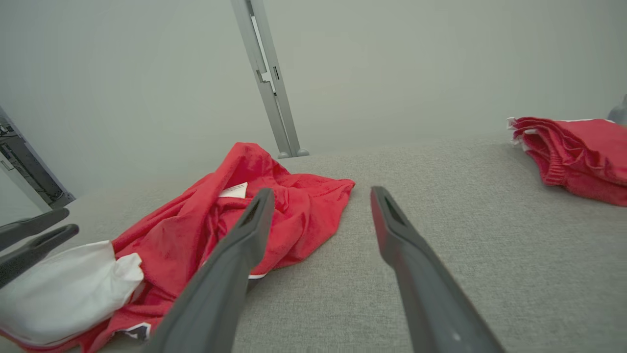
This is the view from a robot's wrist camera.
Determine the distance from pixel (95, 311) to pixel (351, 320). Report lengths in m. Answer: approximately 0.207m
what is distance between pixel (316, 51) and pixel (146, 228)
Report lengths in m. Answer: approximately 0.582m
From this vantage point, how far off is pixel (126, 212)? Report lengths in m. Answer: approximately 0.400m
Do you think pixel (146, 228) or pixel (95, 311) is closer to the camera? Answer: pixel (95, 311)
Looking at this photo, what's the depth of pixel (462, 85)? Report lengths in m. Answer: approximately 0.649m
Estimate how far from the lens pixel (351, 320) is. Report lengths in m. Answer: approximately 0.182m
